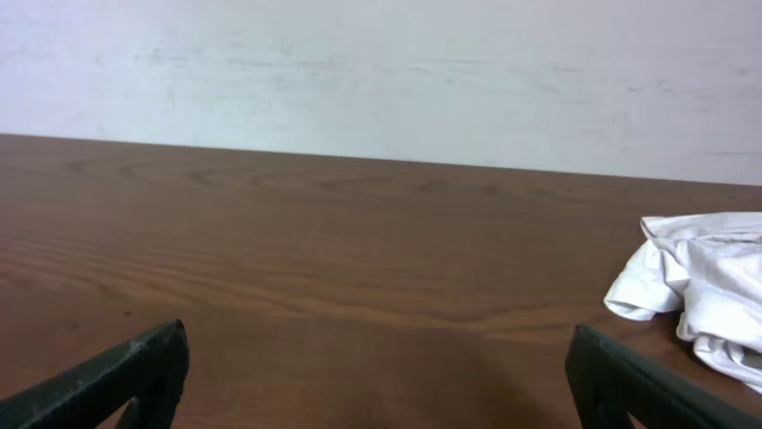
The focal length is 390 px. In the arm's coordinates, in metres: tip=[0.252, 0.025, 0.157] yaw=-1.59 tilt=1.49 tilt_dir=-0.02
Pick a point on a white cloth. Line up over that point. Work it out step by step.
White cloth: pixel (692, 272)
Spot straight below the gripper: below the picture
Error right in the picture ≈ 0.260 m
Error up in the picture ≈ 0.191 m
Picture right, in the arm's axes = (cos(yaw), sin(yaw)) = (cos(-1.59), sin(-1.59)) = (-0.019, -1.000)
Picture up, in the arm's axes = (-sin(yaw), cos(yaw)) = (1.000, -0.019)
Move = error right × picture right + error up × picture up = 0.260 × (-0.019, -1.000) + 0.191 × (1.000, -0.019) = (0.186, -0.264) m
New position = tip + move = (0.252, 0.025) + (0.186, -0.264) = (0.438, -0.239) m
Distance to move = √(0.186² + (-0.264)²) = 0.323 m
Already lined up (within 0.02 m)? 0.323 ≥ 0.02, so no
